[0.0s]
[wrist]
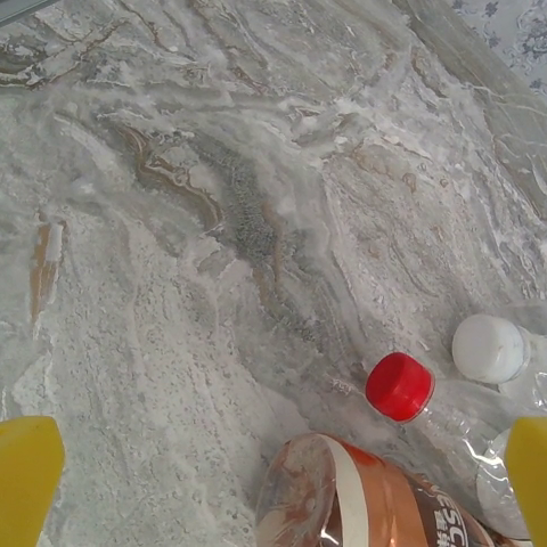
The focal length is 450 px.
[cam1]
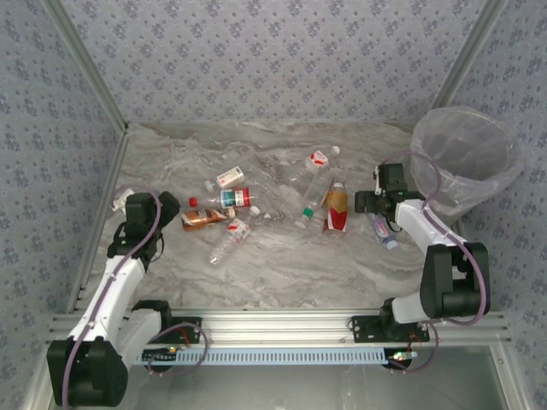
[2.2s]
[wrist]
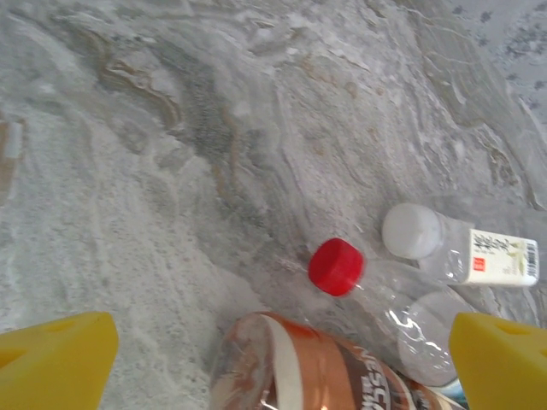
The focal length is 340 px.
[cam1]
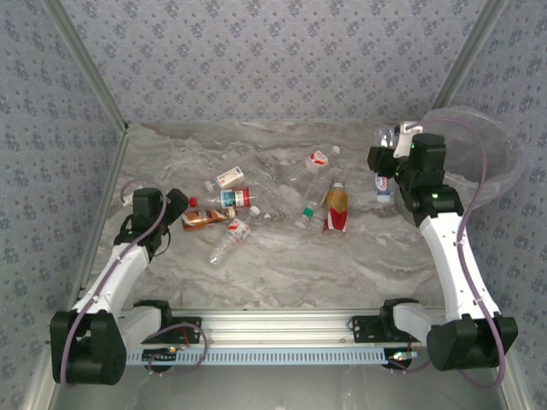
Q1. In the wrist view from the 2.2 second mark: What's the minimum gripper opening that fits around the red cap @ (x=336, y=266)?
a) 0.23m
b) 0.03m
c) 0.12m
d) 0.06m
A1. b

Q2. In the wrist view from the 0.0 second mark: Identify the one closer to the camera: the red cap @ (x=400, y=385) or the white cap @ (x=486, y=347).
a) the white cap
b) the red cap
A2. b

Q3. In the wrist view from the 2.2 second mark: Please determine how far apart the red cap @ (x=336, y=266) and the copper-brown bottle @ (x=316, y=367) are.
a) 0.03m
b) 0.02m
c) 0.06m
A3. c

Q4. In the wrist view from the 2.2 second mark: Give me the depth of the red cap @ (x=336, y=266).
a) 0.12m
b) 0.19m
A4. b

